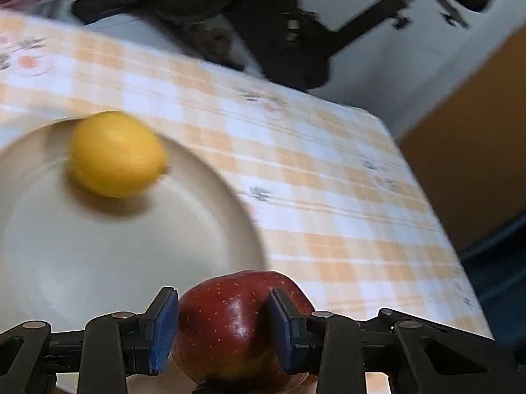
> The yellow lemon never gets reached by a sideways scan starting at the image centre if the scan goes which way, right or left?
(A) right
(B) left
(A) right
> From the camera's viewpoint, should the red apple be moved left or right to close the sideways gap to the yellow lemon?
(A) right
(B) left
(B) left
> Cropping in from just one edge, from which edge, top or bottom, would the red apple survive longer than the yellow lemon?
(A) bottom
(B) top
(B) top
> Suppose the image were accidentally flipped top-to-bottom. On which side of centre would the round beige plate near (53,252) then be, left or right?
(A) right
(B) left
(B) left
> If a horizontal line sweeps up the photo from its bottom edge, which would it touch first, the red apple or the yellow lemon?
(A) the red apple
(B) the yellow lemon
(A) the red apple
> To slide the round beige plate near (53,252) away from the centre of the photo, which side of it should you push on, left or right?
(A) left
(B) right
(B) right
